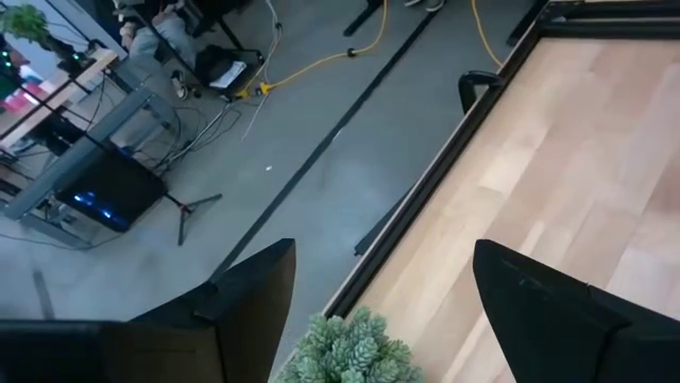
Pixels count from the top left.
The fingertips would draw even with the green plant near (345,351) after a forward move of 15 cm.
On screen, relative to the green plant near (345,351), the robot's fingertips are higher.
